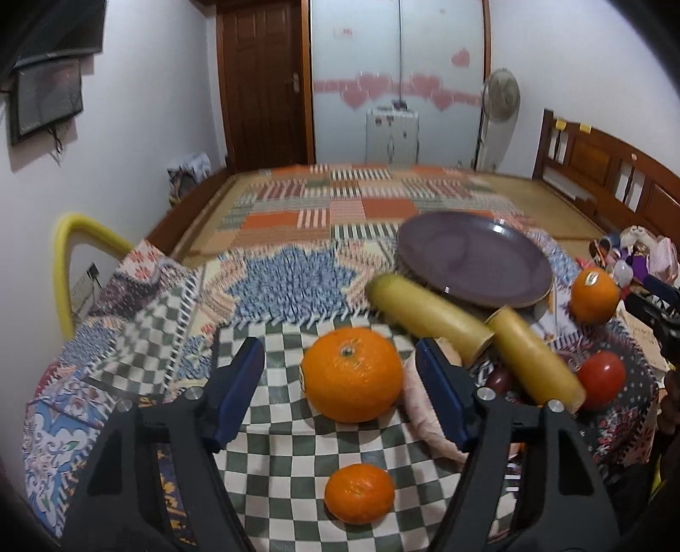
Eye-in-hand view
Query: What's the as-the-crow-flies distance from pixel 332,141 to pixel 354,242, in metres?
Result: approx. 1.89 m
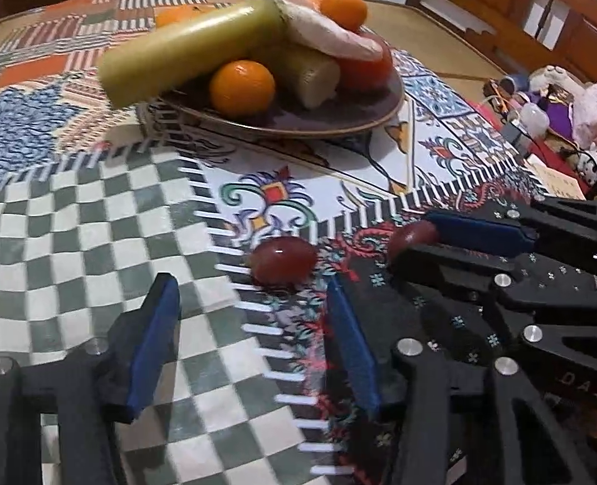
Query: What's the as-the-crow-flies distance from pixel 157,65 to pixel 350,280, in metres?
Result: approx. 0.14 m
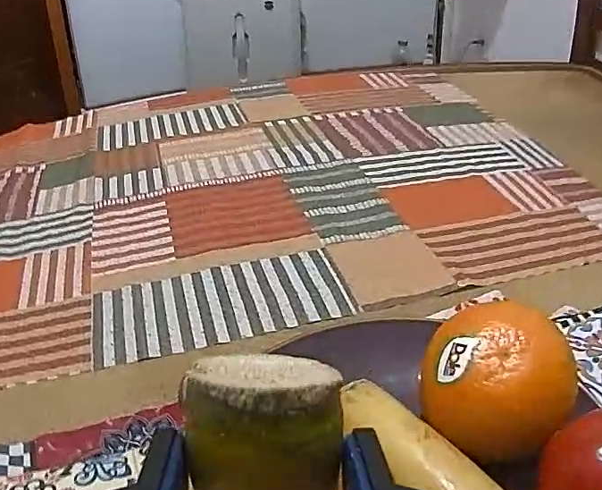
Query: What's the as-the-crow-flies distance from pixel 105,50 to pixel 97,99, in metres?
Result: approx. 0.19 m
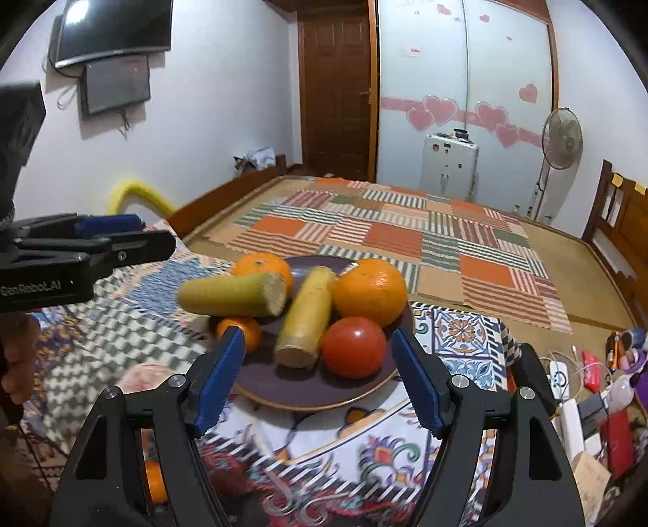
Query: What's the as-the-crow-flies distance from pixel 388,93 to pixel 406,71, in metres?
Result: approx. 0.25 m
